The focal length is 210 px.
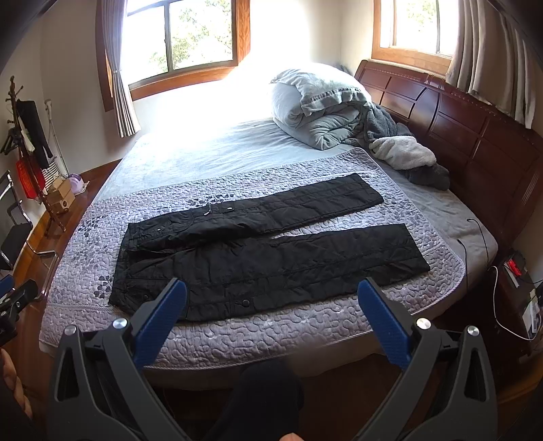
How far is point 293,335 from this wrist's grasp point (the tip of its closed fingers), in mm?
365

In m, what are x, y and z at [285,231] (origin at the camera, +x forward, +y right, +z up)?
(0.644, 0.040, -0.028)

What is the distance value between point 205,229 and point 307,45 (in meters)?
2.312

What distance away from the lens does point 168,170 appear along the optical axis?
1.028 meters

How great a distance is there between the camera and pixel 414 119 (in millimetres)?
1038

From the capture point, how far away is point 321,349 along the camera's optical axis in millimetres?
414

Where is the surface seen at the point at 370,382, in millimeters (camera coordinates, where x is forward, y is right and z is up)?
(641, 431, -712)

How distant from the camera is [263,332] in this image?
1.391 feet

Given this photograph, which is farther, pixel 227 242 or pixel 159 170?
pixel 159 170

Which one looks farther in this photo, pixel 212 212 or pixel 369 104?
pixel 369 104

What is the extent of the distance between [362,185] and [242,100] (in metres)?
1.782

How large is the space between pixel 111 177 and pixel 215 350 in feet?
4.047

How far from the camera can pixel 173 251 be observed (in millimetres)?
566

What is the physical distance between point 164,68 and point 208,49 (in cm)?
51.6

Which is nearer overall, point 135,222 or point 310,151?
point 135,222

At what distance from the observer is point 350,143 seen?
3.700ft

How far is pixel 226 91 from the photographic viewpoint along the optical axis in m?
1.847

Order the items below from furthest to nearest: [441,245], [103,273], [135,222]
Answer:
[135,222]
[441,245]
[103,273]

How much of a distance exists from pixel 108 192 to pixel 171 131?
82.6 cm

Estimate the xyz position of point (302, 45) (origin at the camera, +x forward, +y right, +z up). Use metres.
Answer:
(1.645, 0.324, 1.933)

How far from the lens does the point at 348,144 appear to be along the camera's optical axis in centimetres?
113.2

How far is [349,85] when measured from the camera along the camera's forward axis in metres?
0.953

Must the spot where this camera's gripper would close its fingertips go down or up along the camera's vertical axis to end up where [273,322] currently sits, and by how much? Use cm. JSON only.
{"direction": "down", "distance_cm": 19.7}

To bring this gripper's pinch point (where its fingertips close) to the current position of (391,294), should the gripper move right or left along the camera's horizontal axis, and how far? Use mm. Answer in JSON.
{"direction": "right", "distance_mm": 323}

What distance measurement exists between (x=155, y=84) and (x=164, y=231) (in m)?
1.959

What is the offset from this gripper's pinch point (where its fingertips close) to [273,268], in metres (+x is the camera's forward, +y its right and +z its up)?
(0.415, -0.001, -0.086)

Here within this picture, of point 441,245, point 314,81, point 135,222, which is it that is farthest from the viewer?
point 314,81
